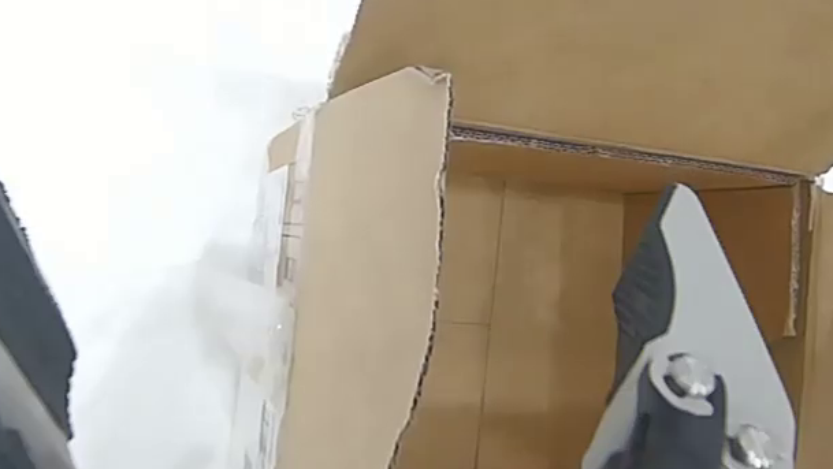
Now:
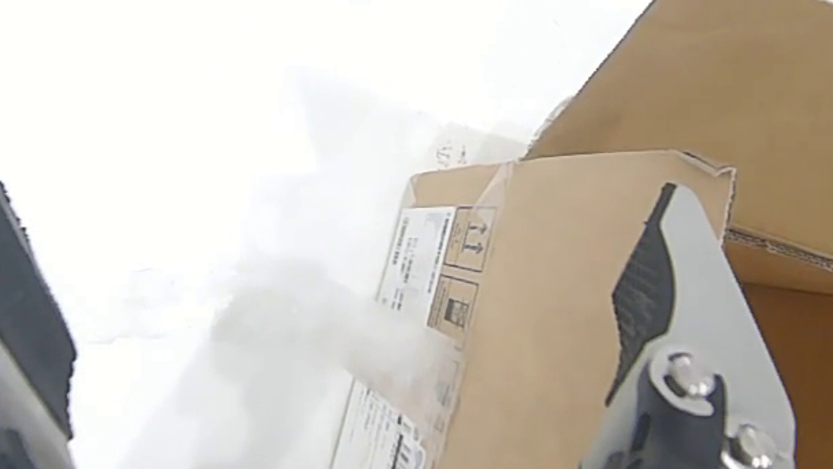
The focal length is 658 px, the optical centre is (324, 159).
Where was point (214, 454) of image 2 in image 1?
[109, 451]
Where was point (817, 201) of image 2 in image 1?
[628, 98]
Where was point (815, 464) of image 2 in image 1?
hidden
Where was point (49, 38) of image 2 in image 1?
out of view
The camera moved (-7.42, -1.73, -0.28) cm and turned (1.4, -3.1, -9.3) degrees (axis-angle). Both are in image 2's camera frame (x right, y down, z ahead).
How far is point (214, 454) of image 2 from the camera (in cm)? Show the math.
Match in image 1: (109, 451)
Lens distortion: small
Without the rotation = (109, 451) rotated by (-1.4, 3.1, 9.3) degrees = (101, 429)
Parallax in x = 101 − 214 = -113 px
Pixels from centre = 101 − 324 = -223 px
Depth = (focal length × move right − pixels from centre × move ahead) / parallax = (658 × (-7.42) − (-223) × (-0.28)) / (-113) = (-4882.36 − 62.44) / (-113) = -4944.8 / (-113) = 43.8 cm
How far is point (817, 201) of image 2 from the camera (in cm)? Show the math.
Match in image 1: (628, 98)
Lens distortion: too large to triangulate
Depth by eye ≈ 31.5 cm
